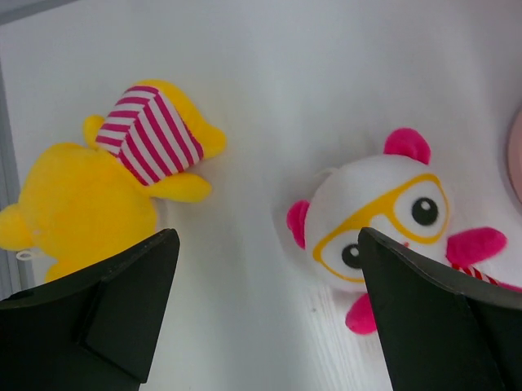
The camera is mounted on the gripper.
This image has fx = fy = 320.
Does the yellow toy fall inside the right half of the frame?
No.
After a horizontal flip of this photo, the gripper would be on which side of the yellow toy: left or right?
Left.
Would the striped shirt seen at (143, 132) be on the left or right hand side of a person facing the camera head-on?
Right.
